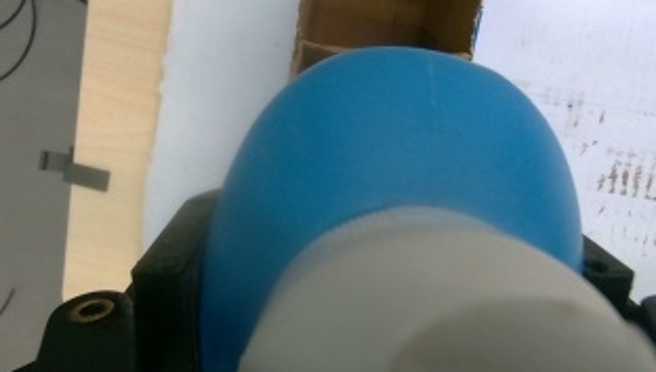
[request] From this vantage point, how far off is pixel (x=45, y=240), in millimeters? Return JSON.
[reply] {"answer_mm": 1104}
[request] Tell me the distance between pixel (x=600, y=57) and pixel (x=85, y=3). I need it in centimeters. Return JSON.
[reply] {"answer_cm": 105.7}
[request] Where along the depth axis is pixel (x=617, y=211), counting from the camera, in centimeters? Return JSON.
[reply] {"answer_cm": 43.8}
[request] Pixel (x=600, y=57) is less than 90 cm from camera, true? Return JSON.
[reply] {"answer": true}
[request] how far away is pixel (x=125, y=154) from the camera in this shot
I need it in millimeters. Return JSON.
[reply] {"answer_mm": 446}
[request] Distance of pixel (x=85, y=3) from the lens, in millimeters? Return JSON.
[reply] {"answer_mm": 1032}
